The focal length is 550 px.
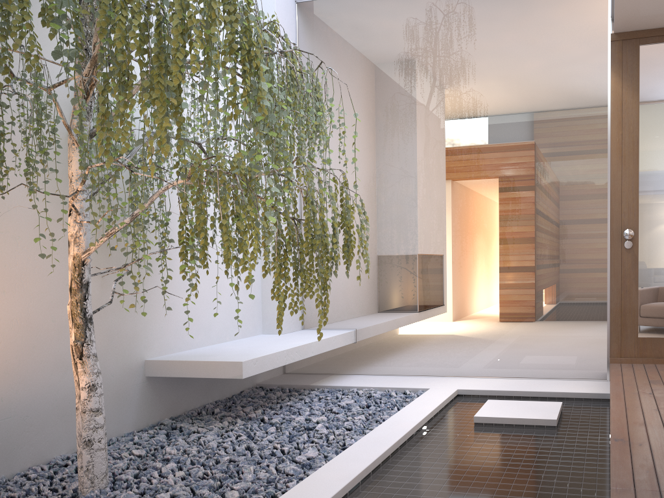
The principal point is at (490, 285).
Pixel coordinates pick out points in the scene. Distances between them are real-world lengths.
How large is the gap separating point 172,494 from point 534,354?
2.63 metres

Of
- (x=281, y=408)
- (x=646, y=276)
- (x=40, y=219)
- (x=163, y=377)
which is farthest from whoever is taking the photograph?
(x=646, y=276)

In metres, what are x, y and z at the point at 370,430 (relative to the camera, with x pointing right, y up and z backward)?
(-0.65, -0.84, -3.17)

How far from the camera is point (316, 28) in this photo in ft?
15.0

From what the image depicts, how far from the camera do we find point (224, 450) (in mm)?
2892

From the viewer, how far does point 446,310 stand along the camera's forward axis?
174 inches

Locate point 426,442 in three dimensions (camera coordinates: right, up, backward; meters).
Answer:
(-0.31, -0.86, -2.99)

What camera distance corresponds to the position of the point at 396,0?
441 cm

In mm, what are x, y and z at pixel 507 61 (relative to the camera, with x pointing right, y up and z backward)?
(137, 1737, -4229)

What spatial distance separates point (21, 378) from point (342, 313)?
2.25 meters

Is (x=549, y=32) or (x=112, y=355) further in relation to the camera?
(x=549, y=32)

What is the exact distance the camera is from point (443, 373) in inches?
175

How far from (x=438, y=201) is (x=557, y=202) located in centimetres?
95

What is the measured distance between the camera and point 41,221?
8.96ft

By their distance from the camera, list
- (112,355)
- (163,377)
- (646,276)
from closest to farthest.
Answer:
1. (112,355)
2. (163,377)
3. (646,276)

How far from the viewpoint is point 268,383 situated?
173 inches

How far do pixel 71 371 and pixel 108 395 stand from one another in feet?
0.91

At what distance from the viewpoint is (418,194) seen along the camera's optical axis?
443 cm

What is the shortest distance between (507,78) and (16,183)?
10.2ft

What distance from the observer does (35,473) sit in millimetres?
2652

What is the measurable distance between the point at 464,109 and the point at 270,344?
229 centimetres

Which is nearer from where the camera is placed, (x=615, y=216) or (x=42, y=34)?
(x=42, y=34)
